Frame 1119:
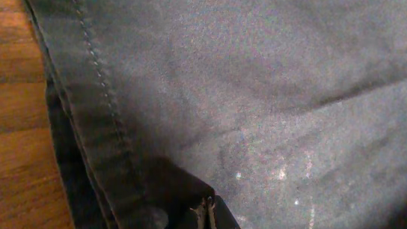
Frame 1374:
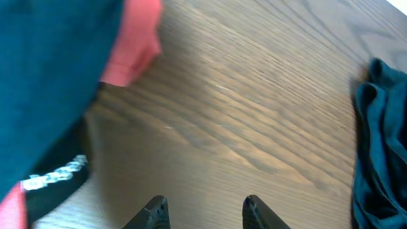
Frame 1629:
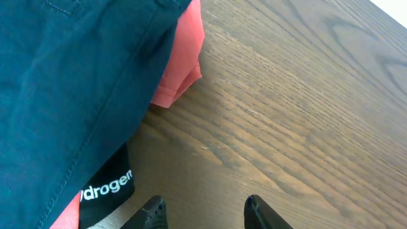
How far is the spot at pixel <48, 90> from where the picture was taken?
Approximately 0.162 metres.

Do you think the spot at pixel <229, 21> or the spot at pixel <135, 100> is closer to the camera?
The spot at pixel <135, 100>.

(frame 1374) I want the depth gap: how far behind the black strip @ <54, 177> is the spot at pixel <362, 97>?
Approximately 0.174 metres.

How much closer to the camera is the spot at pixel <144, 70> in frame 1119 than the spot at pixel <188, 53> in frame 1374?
0.158 metres.

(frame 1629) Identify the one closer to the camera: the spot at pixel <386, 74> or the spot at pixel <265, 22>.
The spot at pixel <265, 22>.

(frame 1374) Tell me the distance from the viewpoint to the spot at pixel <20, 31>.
Approximately 0.157 metres.

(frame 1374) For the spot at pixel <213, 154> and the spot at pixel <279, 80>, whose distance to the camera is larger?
The spot at pixel <279, 80>.

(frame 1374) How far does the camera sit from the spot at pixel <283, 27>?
Approximately 0.310 metres.

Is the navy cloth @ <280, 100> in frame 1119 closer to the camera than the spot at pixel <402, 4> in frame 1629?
Yes.

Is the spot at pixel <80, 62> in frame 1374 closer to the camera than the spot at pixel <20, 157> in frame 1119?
No.

